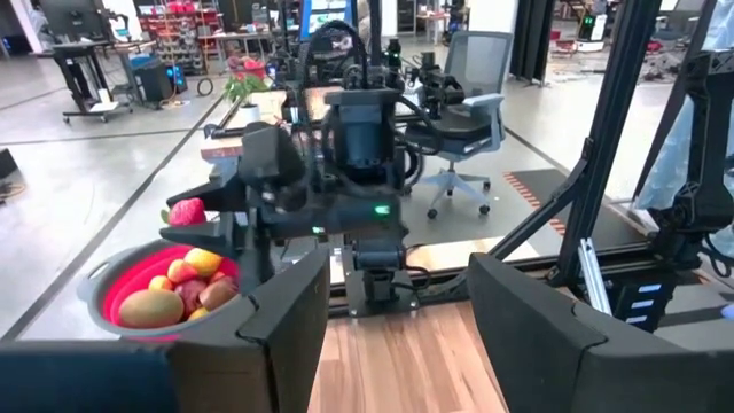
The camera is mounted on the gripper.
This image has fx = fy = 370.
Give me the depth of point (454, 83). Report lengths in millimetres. 1580
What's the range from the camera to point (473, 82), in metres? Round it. 2.56
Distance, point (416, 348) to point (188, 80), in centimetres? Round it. 652
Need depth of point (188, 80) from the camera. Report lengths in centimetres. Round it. 594
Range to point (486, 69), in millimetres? 2499
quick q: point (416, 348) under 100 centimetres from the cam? yes
